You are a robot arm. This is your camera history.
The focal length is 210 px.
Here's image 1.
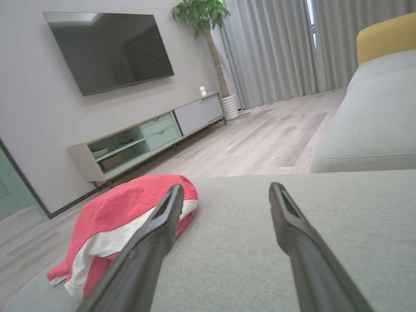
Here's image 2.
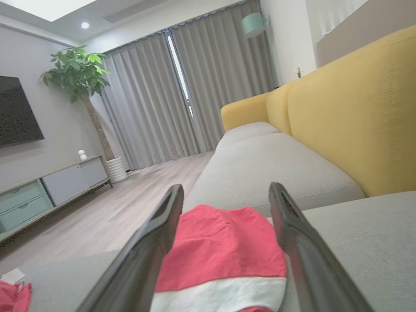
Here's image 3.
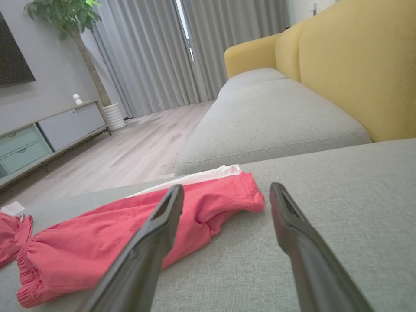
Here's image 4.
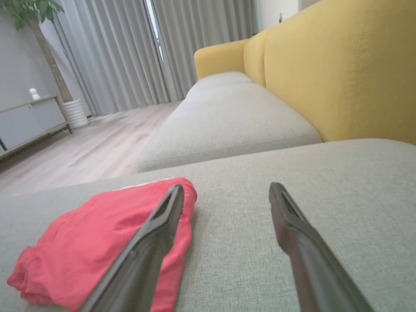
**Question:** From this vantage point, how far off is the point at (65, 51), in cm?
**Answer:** Roughly 352cm.

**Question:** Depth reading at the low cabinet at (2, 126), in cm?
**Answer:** Roughly 202cm.

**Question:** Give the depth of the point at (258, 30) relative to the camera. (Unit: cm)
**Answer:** Roughly 321cm.

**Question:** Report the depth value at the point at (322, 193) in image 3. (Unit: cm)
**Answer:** Roughly 27cm.

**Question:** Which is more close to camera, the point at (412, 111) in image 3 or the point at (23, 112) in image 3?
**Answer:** The point at (412, 111) in image 3.

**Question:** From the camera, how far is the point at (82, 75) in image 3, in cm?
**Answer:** Roughly 326cm.

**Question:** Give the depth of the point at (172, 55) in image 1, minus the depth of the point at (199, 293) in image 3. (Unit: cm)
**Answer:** 284cm.

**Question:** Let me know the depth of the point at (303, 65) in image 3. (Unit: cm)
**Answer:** Roughly 133cm.

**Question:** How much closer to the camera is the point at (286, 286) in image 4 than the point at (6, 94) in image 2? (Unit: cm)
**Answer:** 217cm.

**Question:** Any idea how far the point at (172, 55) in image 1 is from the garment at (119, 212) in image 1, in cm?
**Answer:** Roughly 307cm.

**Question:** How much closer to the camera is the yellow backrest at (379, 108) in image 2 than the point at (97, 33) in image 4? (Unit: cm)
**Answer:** 293cm.

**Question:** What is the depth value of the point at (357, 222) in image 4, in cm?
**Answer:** Roughly 21cm.

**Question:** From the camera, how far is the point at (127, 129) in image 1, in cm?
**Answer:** Roughly 220cm.

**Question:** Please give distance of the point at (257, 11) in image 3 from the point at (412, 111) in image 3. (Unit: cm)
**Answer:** Roughly 329cm.

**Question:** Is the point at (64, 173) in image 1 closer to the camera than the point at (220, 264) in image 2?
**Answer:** No.

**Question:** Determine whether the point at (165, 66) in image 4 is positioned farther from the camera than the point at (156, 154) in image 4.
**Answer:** Yes.

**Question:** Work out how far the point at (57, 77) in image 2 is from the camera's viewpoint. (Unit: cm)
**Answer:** Roughly 300cm.

